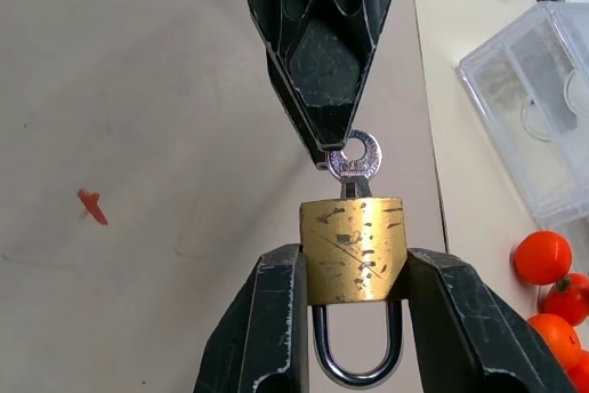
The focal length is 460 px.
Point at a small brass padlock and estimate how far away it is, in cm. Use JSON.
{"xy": [352, 234], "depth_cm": 9.8}
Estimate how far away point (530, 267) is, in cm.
33.3
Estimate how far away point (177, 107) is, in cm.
20.6
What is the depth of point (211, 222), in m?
0.199
